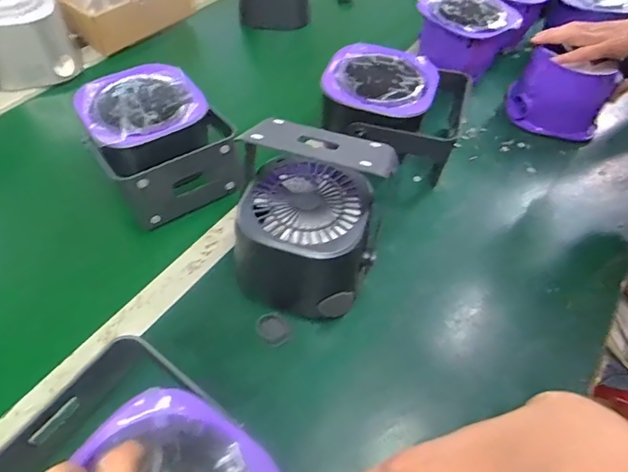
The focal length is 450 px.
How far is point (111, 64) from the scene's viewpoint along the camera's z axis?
0.784 metres

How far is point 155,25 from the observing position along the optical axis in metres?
0.780

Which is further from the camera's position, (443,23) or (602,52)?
(443,23)

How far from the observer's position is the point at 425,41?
0.762m

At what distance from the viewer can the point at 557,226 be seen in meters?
0.613

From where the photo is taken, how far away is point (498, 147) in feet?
2.173

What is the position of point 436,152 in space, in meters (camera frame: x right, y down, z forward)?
(0.150, -0.102, 0.559)

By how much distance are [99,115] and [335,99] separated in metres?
0.281

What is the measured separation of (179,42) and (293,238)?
0.590 meters

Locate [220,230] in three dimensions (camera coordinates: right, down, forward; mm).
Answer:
(-115, -7, 549)

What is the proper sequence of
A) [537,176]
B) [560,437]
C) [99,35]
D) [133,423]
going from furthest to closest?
[99,35] → [537,176] → [133,423] → [560,437]

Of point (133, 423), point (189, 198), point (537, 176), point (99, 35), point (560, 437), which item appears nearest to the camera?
point (560, 437)

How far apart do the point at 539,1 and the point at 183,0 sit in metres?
0.601

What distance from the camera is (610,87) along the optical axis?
2.061 ft

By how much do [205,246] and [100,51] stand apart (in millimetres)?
454

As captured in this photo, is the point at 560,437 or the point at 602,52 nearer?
the point at 560,437

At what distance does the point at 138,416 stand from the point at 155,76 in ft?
1.398

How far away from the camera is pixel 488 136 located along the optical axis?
26.39 inches

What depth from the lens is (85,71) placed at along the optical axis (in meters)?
0.749

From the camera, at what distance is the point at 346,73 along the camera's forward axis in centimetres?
57.8

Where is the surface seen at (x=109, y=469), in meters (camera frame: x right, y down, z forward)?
(-0.114, 0.130, 0.249)

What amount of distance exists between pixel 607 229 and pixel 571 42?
0.269 metres

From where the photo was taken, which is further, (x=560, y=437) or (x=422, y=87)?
(x=422, y=87)
